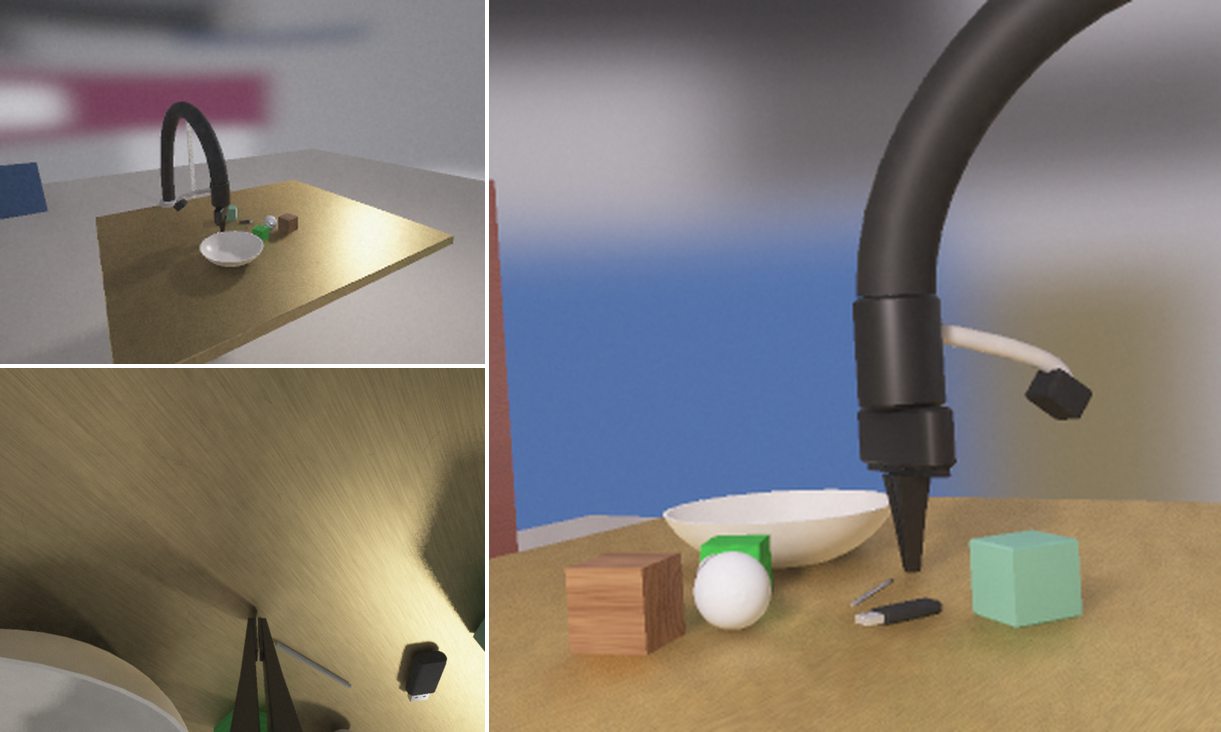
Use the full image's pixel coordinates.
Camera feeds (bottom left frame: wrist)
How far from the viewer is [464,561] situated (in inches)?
5.37

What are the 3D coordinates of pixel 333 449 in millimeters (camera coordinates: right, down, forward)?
(32, -35, 102)

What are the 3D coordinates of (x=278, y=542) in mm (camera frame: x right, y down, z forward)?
(15, -3, 125)

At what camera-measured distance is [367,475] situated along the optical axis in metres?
0.108

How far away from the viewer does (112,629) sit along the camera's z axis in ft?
0.503

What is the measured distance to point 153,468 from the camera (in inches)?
4.05

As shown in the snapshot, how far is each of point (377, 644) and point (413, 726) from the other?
0.440 feet

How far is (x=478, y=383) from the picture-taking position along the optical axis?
0.092 meters

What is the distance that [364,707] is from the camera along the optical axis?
0.221 m

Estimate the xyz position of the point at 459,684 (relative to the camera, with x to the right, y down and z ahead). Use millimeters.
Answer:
(153, 94, 206)

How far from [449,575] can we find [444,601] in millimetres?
20

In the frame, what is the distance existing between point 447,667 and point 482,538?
4.24 inches

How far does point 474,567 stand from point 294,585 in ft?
0.282

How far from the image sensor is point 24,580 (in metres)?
0.130

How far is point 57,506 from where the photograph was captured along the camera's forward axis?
0.360 feet

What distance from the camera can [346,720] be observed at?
0.232 m
